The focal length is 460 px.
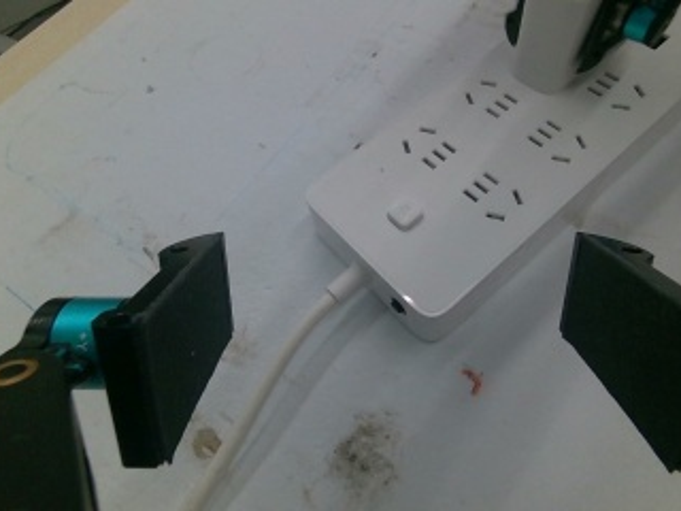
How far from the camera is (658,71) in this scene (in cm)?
21.4

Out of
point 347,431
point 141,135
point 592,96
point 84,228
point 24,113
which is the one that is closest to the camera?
point 347,431

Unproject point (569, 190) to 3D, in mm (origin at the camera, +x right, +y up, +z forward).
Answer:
(97, 27, 192)

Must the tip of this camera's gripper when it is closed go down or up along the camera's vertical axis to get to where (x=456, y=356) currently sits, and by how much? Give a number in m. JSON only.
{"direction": "down", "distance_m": 0.036}

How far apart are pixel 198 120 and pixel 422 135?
14.7cm

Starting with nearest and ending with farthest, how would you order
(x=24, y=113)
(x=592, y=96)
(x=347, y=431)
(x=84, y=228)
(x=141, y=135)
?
(x=347, y=431) < (x=592, y=96) < (x=84, y=228) < (x=141, y=135) < (x=24, y=113)

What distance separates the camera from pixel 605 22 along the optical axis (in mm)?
188

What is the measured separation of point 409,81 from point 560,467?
216 mm

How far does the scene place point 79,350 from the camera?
0.078m

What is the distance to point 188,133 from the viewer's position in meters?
0.284

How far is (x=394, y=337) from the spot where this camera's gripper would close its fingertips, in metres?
0.095

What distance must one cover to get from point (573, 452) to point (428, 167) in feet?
0.426

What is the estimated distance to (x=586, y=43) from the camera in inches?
7.76

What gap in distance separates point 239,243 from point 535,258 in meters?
0.145

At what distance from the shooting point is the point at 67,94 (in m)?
0.321

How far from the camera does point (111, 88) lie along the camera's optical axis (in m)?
0.317

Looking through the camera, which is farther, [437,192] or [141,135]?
[141,135]

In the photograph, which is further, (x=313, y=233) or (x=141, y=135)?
(x=141, y=135)

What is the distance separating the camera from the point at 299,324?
19.9cm

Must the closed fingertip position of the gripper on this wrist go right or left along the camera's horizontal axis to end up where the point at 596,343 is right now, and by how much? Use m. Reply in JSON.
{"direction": "right", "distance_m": 0.040}

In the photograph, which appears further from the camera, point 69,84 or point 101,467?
point 69,84

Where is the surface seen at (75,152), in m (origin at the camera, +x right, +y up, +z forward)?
(-0.165, 0.064, 0.292)

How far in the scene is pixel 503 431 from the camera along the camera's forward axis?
179mm

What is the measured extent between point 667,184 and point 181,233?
0.246 metres

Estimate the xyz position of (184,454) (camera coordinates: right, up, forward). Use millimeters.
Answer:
(-65, -83, 195)

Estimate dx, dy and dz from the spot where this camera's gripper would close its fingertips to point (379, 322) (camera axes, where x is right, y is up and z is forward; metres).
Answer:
(0.004, -0.023, 0.095)

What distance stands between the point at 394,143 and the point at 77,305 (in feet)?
0.538
